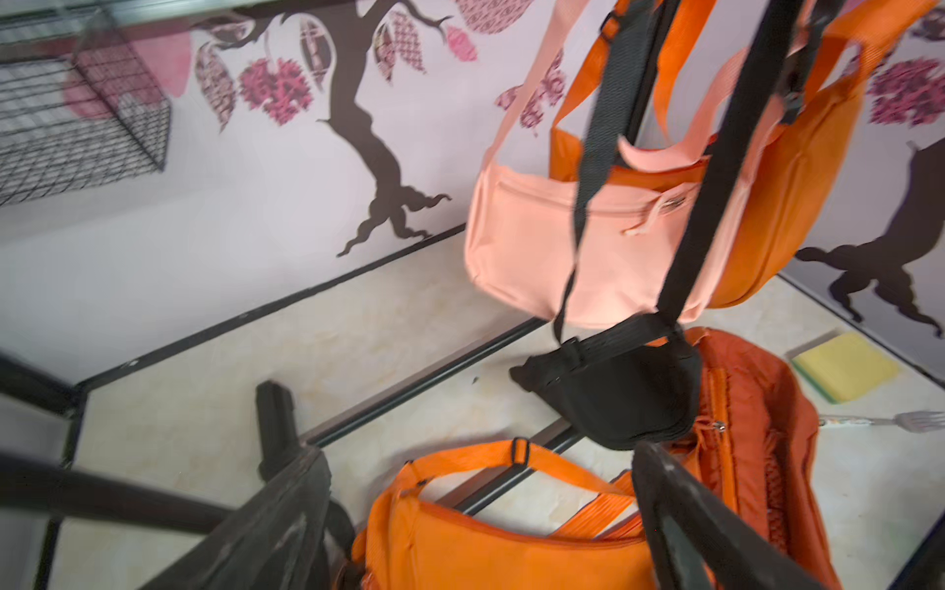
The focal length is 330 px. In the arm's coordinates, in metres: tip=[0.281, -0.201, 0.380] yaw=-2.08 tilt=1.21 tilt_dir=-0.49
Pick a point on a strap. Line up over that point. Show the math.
Strap: at (562, 23)
Going straight down, the gripper lands at: (491, 568)
Offset right in the image ≈ 0.058 m
Offset up in the image ≈ 0.231 m
Image right, in the arm's axes = (cos(yaw), sin(yaw)) = (cos(-2.08), sin(-2.08)) = (-0.487, -0.873)
Image up, in the arm's axes = (-sin(yaw), cos(yaw)) = (0.873, -0.487)
Move = offset right * image right + offset up * image up = 0.058 * (-0.487, -0.873) + 0.231 * (0.873, -0.487) = (0.173, -0.163) m
Target = tip + move = (0.281, -0.201) + (0.173, -0.163) = (0.454, -0.364) m
Distance to move = sqrt(0.173^2 + (-0.163)^2) = 0.238 m
Lined up already (within 0.02 m)? 0.238 >= 0.02, so no
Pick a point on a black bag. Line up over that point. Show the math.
Black bag: at (621, 388)
Going straight down, the gripper lands at: (491, 568)
Offset right in the image ≈ 0.183 m
Offset up in the image ≈ 0.178 m
Image right, in the arm's axes = (cos(yaw), sin(yaw)) = (cos(-2.08), sin(-2.08)) = (-0.487, -0.873)
Image up, in the arm's axes = (-sin(yaw), cos(yaw)) = (0.873, -0.487)
Move = offset right * image right + offset up * image up = 0.183 * (-0.487, -0.873) + 0.178 * (0.873, -0.487) = (0.066, -0.246) m
Target = tip + move = (0.281, -0.201) + (0.066, -0.246) = (0.347, -0.447) m
Distance to move = sqrt(0.066^2 + (-0.246)^2) = 0.255 m
Lined up already (within 0.02 m)? 0.255 >= 0.02, so no
